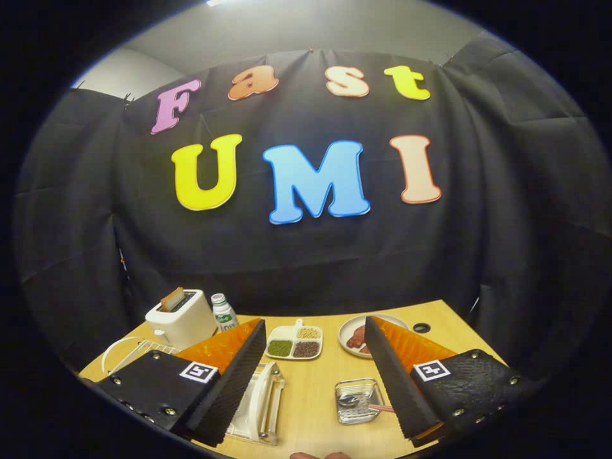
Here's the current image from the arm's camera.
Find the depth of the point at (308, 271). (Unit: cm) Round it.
Roughly 72 centimetres.
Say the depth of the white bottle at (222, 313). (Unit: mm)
452 millimetres from the camera.
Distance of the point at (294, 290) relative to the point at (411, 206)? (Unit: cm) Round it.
55 centimetres
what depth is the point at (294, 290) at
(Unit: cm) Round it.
73 centimetres or so.
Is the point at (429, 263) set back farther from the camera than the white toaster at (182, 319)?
yep
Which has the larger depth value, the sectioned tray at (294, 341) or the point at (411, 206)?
The point at (411, 206) is farther.
